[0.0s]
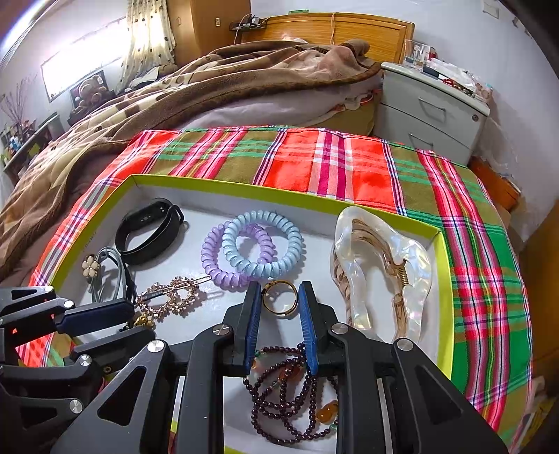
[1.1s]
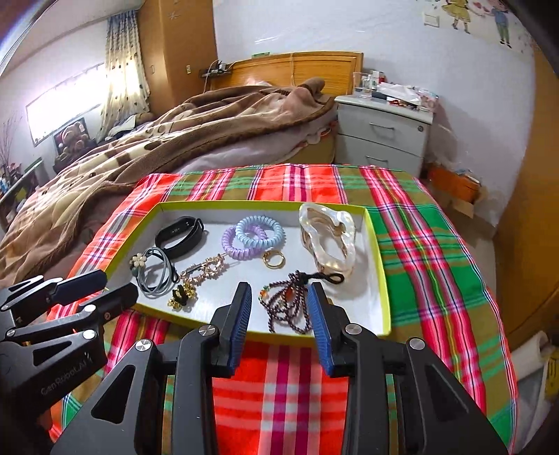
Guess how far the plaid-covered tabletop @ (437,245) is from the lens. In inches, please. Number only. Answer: 8.4
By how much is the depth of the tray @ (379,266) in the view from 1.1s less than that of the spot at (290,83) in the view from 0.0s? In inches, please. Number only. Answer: 10.5
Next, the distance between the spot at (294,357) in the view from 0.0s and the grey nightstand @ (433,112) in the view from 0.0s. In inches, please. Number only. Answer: 30.3
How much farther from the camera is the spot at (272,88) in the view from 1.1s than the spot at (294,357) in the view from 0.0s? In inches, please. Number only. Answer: 35.9
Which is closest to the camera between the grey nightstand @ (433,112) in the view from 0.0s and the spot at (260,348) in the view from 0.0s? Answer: spot at (260,348) in the view from 0.0s
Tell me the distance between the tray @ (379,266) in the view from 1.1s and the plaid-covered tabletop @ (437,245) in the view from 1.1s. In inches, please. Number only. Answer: 4.7
